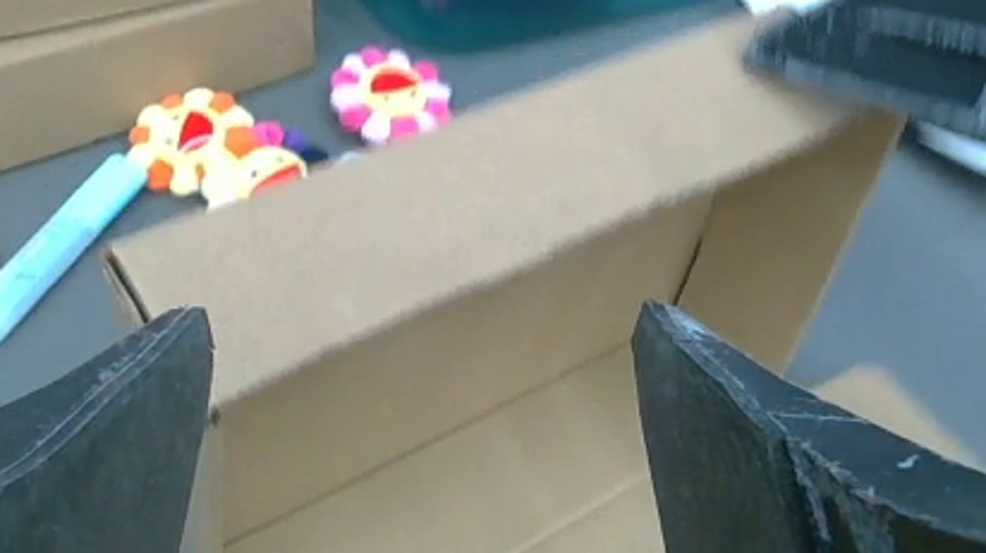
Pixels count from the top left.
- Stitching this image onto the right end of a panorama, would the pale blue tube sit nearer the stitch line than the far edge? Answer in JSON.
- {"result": "yes"}
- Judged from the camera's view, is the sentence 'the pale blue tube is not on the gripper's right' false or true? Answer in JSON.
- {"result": "true"}
